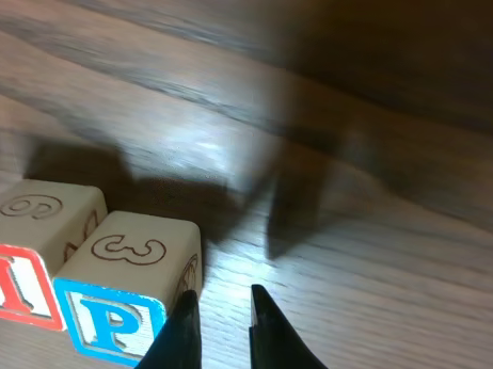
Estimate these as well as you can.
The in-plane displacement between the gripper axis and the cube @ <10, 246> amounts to 0.05 m left and 0.02 m up.
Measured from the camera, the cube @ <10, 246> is 0.08 m away.
